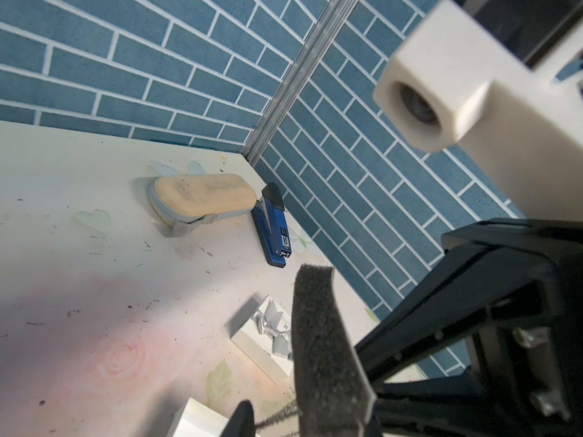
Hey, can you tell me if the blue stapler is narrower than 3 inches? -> Yes.
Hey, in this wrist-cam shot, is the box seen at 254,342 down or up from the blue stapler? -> down
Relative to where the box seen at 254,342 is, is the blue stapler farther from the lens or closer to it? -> farther
